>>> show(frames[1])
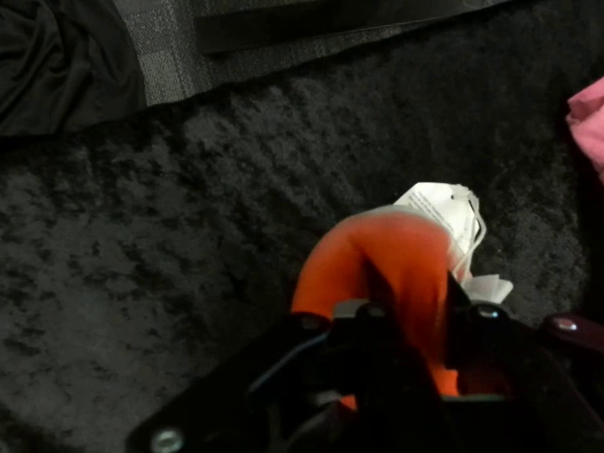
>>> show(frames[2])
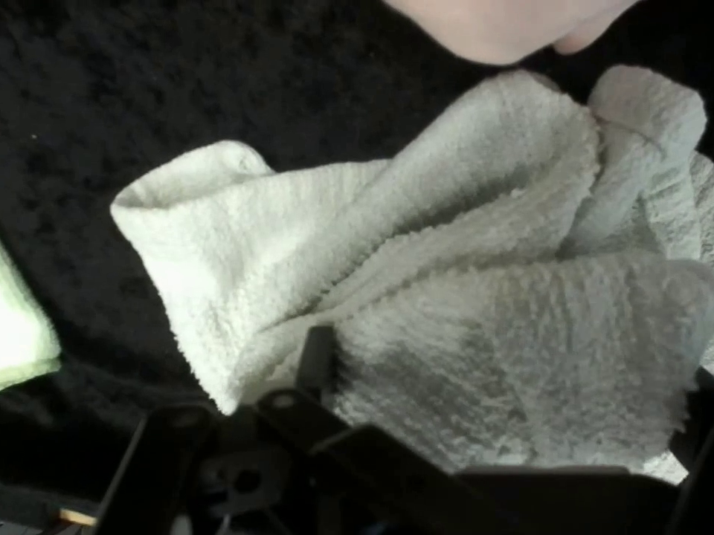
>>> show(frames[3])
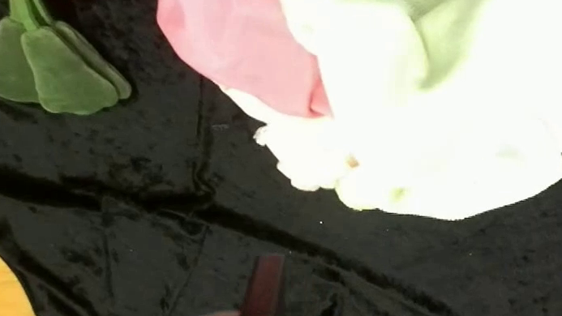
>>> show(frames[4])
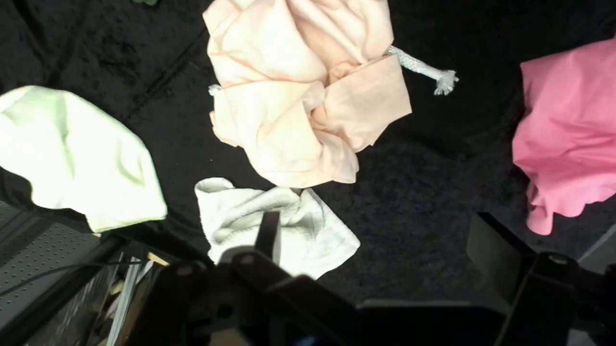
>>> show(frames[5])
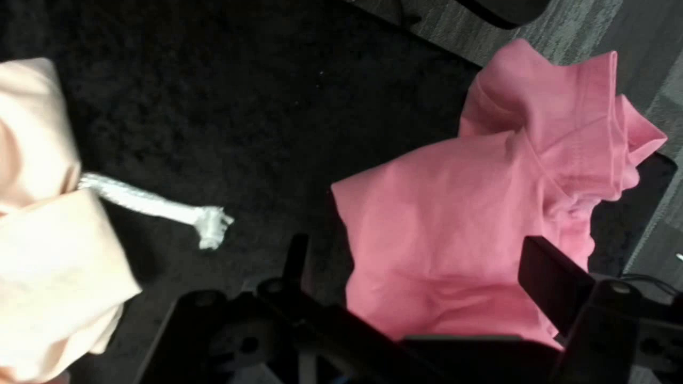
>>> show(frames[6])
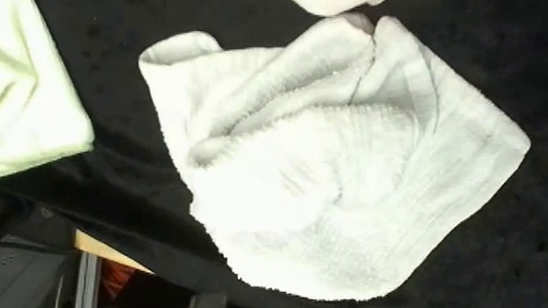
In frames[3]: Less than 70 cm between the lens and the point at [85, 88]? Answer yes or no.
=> Yes
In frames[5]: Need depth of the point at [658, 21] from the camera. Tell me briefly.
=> Somewhere near 118 cm.
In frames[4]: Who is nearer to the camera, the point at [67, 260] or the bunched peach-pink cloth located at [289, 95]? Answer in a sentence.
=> The bunched peach-pink cloth located at [289, 95] is nearer the lens.
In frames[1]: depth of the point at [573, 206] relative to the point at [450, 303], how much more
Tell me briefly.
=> Roughly 7 cm farther from the camera.
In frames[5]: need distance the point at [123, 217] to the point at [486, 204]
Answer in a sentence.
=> The distance is about 22 cm.
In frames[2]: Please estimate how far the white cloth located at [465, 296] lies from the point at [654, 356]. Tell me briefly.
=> approx 4 cm
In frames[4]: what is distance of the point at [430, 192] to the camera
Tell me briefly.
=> About 47 cm.
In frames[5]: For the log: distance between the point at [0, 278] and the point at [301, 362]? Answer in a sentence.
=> The distance is about 20 cm.
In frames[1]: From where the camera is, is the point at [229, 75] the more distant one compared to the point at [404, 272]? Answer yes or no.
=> Yes
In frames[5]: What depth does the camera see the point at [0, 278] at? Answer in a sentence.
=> I'd estimate 21 cm.
